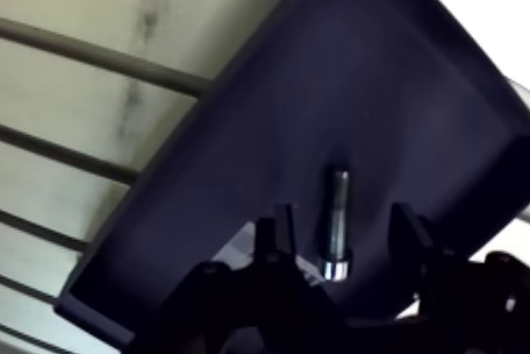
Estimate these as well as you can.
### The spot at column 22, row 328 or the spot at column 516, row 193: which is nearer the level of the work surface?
It's the spot at column 22, row 328.

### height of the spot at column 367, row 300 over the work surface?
It's 0.016 metres up.

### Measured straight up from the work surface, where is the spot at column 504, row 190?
It's 0.019 metres up.

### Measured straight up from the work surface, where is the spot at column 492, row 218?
Its height is 0.025 metres.

